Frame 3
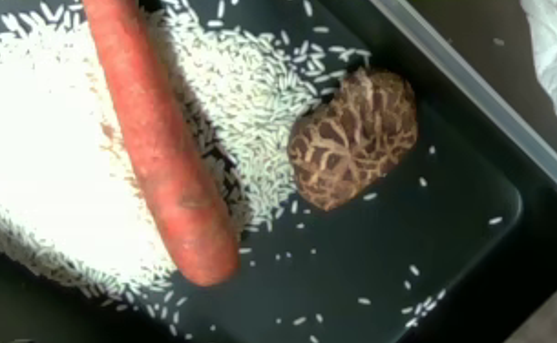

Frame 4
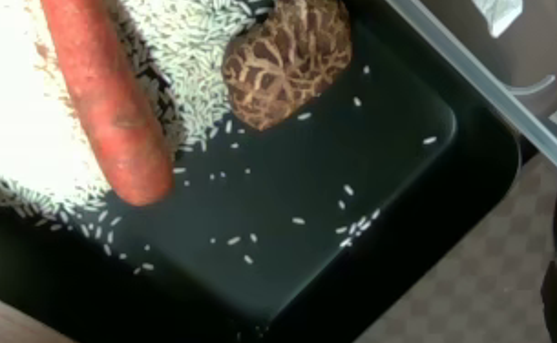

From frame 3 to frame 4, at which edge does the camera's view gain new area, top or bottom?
bottom
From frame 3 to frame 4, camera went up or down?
down
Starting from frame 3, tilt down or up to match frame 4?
down
